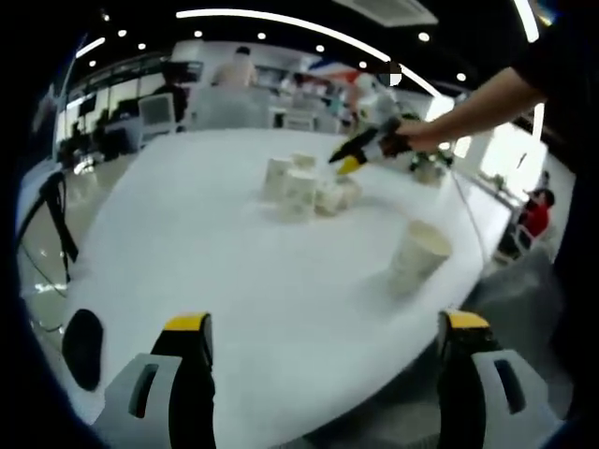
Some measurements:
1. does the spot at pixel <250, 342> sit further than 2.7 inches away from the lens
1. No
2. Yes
2
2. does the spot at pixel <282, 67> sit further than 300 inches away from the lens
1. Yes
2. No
2
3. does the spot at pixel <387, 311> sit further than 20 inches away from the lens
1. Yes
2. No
2
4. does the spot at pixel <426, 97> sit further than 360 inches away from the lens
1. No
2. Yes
1
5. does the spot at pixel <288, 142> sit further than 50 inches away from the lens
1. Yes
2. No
2
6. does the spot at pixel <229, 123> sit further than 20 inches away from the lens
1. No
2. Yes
2
